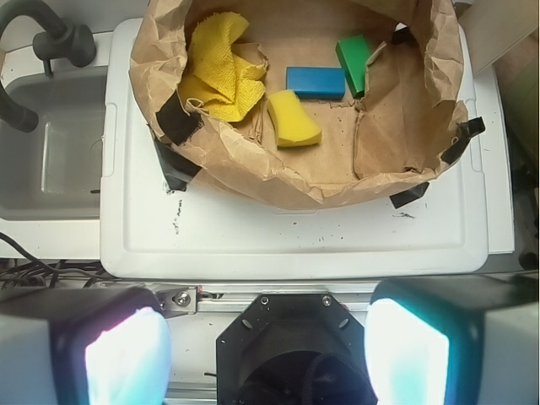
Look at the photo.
Looking through the camera, the bag seen at (x=254, y=164) is about 0.169 m away.
The camera sees the blue block seen at (x=316, y=82) at a depth of 0.282 m.
The distance between the lens and the sink seen at (x=51, y=155) is 0.330 m.
From the blue block seen at (x=316, y=82) to the white tray seen at (x=295, y=245) it is 0.168 m.
Measured from the camera, the closer of the white tray seen at (x=295, y=245) and the surface at (x=267, y=180) is the surface at (x=267, y=180).
Given the surface at (x=60, y=35) and the surface at (x=434, y=24), the farther one from the lens is the surface at (x=60, y=35).
The image puts the surface at (x=213, y=136) at a depth of 0.173 m.
